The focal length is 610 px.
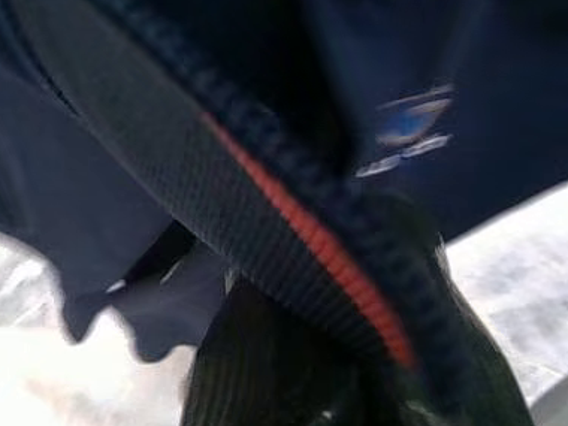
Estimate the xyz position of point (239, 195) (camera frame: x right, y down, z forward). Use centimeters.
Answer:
(-0.4, -0.2, 6.2)

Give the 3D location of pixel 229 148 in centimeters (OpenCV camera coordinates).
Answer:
(-0.5, -0.6, 5.7)

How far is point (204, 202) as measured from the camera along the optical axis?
68mm

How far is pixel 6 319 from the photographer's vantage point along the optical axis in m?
0.72

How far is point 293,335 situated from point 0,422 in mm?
747

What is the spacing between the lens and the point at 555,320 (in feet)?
2.70

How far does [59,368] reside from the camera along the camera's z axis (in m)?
0.72

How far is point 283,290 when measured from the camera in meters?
0.06

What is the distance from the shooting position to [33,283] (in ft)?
2.43

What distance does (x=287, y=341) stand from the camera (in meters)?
0.06

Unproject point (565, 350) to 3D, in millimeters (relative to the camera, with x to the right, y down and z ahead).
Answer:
(377, 183, 811)

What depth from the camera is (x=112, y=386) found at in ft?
2.37

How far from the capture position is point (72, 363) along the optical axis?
28.47 inches

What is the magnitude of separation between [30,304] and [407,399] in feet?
2.46
